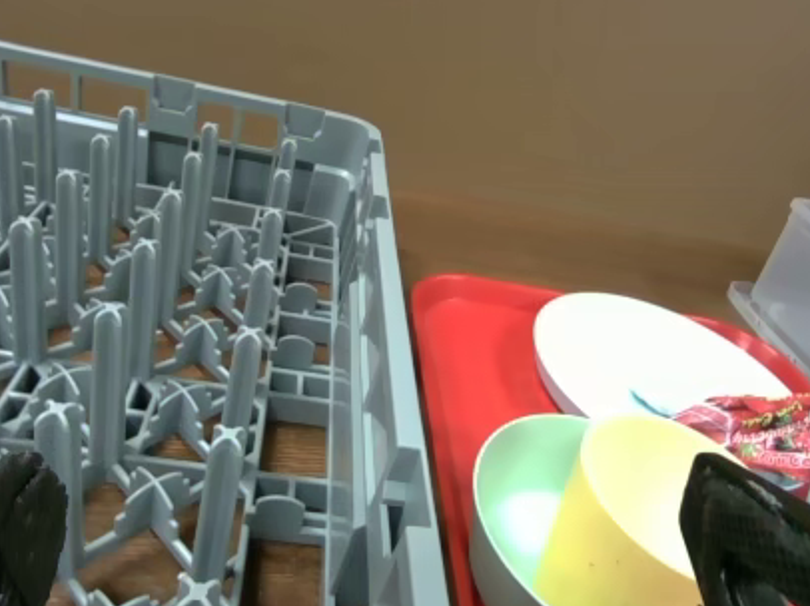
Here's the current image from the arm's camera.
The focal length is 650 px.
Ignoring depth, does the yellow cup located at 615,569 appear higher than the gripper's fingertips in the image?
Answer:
No.
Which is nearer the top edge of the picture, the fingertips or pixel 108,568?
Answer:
The fingertips are closer to the top edge than pixel 108,568.
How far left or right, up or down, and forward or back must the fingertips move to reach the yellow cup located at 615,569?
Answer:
Move 83 millimeters to the right, 118 millimeters down and 79 millimeters forward.
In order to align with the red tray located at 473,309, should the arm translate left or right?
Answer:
Easy: right.
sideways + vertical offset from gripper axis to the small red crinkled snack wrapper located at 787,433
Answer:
To line the gripper up with the small red crinkled snack wrapper located at 787,433 in its own frame, it should move 237 millimeters to the right and 180 millimeters down.
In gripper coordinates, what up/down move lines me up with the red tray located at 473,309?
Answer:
The gripper's vertical error to the red tray located at 473,309, expressed in its own frame, is 171 millimeters down.
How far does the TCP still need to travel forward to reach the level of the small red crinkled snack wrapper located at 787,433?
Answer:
217 millimeters more.
